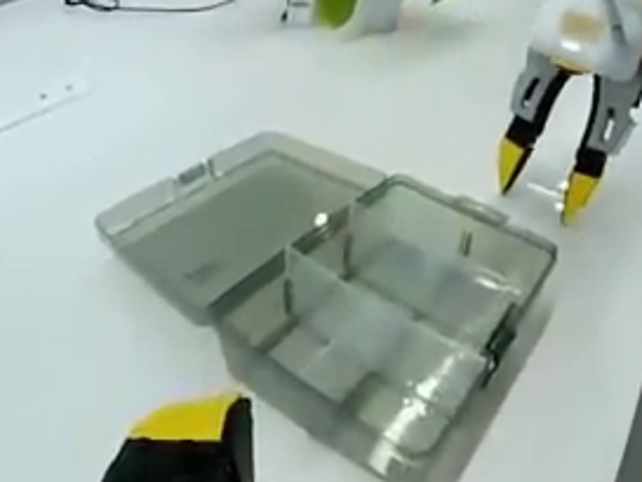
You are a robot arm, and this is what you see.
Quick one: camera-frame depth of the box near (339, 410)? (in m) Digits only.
0.190
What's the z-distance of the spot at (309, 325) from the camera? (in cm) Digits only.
27.9
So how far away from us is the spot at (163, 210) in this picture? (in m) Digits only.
0.316
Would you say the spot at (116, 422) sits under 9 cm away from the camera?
No.
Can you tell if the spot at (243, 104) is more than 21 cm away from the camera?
Yes.
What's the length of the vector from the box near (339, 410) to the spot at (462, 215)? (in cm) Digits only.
16.0
